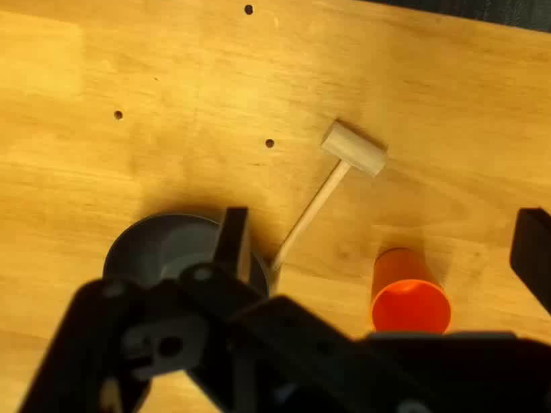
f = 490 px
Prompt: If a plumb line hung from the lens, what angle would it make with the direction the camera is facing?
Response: approx. 24 degrees

